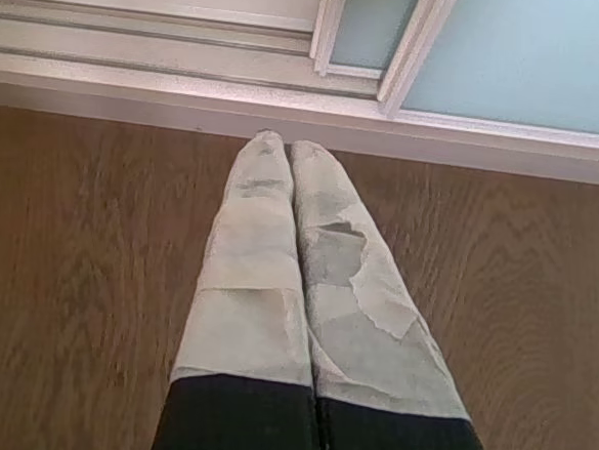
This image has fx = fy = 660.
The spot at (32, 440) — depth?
approx. 61.4 cm

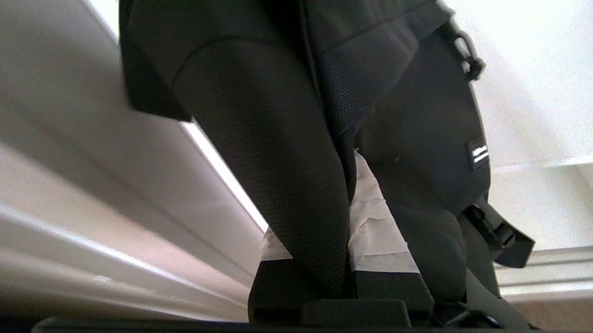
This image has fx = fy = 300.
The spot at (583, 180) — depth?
approx. 79.1 cm

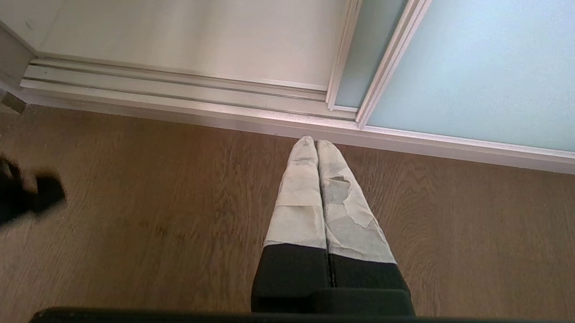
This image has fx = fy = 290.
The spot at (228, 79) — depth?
approx. 69.9 cm

